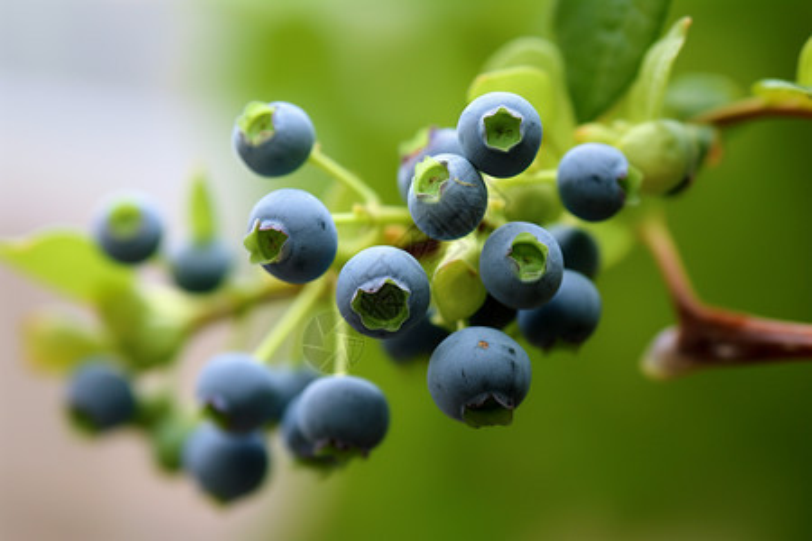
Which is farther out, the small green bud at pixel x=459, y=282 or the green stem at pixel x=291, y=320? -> green stem
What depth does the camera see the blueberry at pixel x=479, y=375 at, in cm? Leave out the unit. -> 17.4
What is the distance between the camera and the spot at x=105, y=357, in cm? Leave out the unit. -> 27.9
